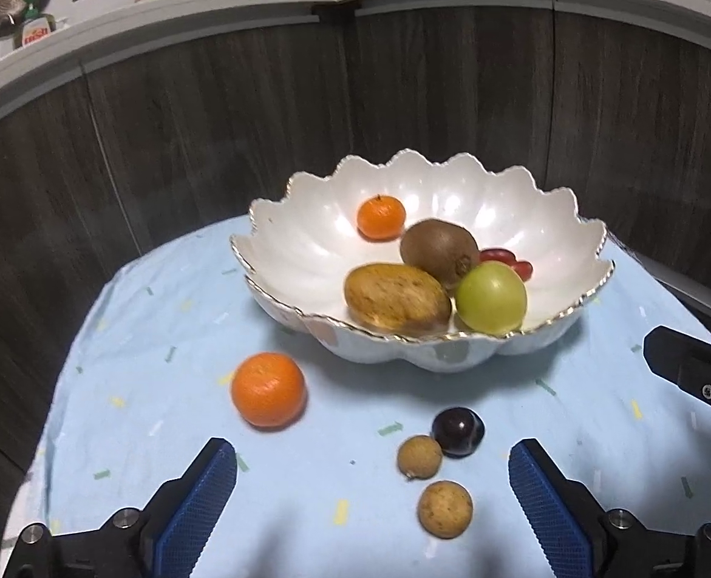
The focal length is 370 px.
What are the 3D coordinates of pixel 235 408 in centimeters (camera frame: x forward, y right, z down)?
(22.0, -7.7, 7.4)

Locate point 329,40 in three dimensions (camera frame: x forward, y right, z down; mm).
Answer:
(563, -50, -451)

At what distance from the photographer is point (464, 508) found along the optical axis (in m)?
0.139

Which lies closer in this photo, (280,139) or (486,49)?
(486,49)

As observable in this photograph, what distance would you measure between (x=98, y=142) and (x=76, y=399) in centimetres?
33.7

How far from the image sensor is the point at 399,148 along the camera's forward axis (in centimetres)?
62.9

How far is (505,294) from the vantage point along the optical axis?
215mm

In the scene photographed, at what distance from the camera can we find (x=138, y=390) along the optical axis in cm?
23.7

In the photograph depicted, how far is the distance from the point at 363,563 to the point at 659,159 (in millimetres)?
502

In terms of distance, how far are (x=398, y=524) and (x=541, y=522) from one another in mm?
99

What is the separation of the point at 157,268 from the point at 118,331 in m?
0.106

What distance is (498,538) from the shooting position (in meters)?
0.136

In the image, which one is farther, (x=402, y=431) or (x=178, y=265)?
(x=178, y=265)

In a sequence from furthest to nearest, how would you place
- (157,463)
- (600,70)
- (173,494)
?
(600,70) → (157,463) → (173,494)

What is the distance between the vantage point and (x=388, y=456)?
0.185 metres

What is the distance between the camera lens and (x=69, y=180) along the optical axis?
365 mm

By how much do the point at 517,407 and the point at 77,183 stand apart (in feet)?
1.763

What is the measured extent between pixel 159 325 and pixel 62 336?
0.279 m

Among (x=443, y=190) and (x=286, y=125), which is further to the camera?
(x=286, y=125)

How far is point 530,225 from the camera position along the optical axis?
31.7 centimetres

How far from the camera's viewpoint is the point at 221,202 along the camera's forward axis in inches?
21.83

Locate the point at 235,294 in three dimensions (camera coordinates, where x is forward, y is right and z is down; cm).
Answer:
(32.4, -10.8, 0.3)

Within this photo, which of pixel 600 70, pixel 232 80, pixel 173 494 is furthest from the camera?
pixel 232 80
